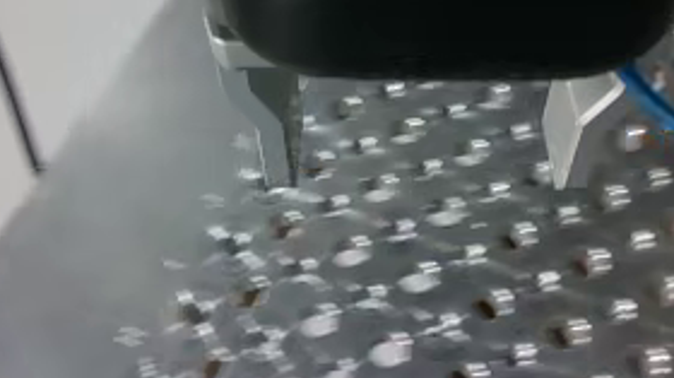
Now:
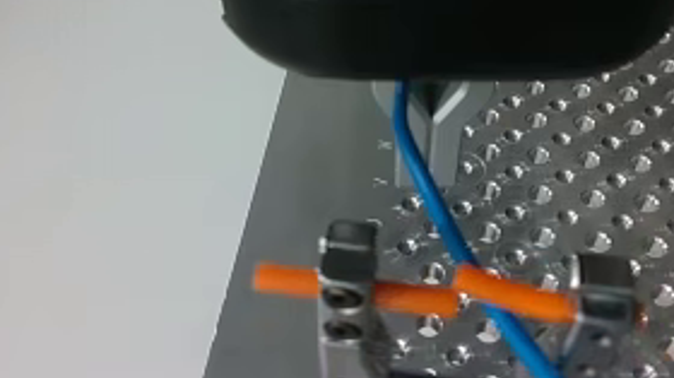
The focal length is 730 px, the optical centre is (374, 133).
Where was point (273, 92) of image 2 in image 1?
out of view
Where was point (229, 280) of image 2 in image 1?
out of view
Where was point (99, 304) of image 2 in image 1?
out of view
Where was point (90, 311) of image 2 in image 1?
out of view
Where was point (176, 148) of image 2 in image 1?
out of view
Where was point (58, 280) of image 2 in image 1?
out of view
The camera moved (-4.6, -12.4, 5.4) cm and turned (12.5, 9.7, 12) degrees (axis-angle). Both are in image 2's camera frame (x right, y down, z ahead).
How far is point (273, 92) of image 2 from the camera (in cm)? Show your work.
In image 1: out of view, so can't triangulate
Depth by eye ≈ 33.3 cm
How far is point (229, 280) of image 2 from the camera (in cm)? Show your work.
In image 1: out of view, so can't triangulate
Depth by eye ≈ 26.2 cm
